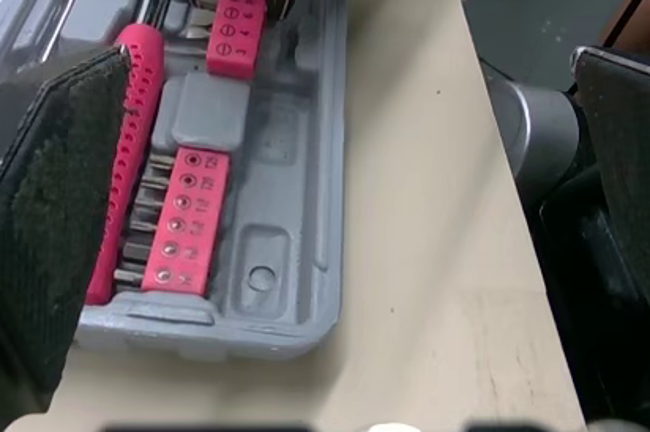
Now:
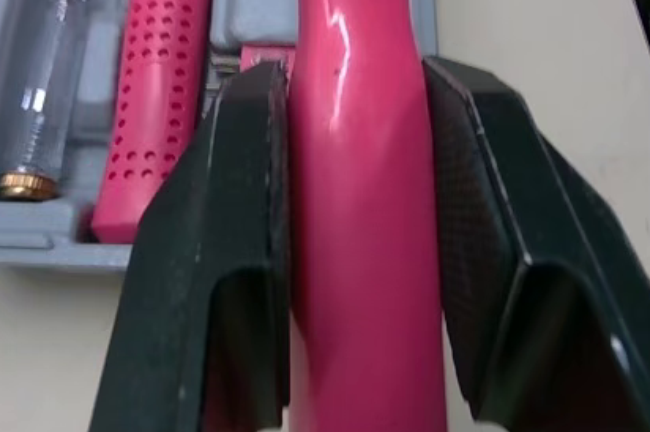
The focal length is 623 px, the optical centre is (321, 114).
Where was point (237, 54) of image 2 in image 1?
[173, 154]
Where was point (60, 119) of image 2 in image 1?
out of view
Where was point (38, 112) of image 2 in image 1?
out of view
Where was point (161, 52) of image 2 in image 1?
hidden
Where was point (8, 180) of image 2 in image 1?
out of view
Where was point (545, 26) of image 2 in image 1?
[438, 178]
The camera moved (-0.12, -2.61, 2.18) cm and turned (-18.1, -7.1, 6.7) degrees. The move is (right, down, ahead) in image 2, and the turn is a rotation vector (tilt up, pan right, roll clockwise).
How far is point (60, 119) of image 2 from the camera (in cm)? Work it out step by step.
Match in image 1: out of view, so can't triangulate
Depth ≈ 15.8 cm
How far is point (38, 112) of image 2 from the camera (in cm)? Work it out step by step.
Match in image 1: out of view, so can't triangulate
Depth ≈ 15.5 cm
